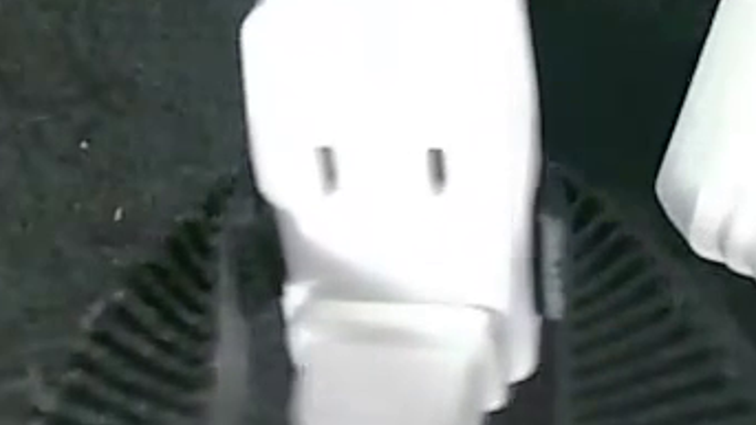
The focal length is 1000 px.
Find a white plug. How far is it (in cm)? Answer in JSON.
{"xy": [386, 47], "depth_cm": 10.9}
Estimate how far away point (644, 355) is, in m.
0.096
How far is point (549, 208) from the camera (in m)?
0.119
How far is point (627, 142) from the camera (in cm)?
14.3
